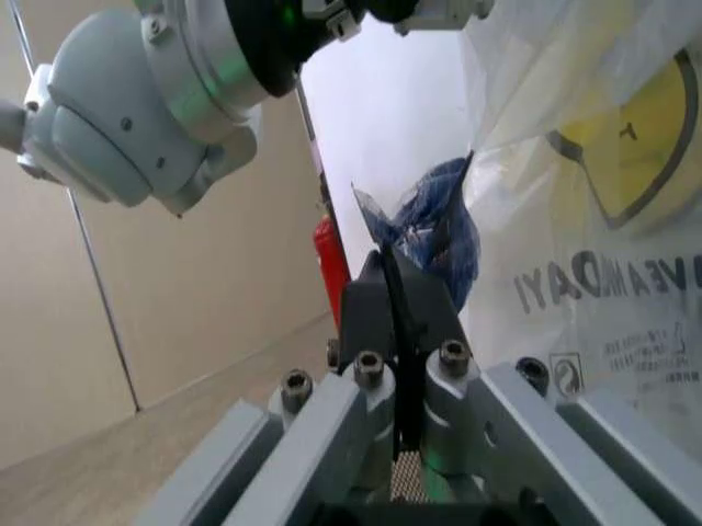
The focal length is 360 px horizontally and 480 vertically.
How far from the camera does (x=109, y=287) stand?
198.8 cm

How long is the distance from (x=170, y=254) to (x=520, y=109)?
2.154 m

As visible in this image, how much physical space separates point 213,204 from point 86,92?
80.58 inches

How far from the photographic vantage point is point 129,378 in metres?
2.035

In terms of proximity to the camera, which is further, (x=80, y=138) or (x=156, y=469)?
(x=156, y=469)

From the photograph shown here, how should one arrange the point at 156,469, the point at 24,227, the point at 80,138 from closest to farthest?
the point at 80,138, the point at 156,469, the point at 24,227

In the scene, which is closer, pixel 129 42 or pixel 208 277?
pixel 129 42

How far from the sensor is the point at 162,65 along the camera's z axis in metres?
0.204

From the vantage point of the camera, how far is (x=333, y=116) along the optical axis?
0.802 meters

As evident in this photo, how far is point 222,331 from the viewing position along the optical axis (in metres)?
2.174

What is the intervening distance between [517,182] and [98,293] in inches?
90.97

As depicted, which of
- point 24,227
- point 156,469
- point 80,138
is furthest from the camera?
point 24,227

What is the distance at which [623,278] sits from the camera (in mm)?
237

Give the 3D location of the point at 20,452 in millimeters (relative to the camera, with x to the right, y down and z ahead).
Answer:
(-1778, 768, 1910)

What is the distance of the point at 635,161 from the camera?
0.234 metres

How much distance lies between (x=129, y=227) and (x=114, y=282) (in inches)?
9.74

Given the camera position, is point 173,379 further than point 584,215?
Yes

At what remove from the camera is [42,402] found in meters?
1.925

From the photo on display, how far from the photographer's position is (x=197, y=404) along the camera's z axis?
1.729 metres

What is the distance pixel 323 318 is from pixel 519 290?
2.091 metres

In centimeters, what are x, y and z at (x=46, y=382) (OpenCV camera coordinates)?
(-165.2, 49.2, 192.6)

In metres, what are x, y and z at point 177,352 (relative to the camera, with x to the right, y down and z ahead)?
(-1.014, 0.395, 2.100)

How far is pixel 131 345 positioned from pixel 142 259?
1.243 ft
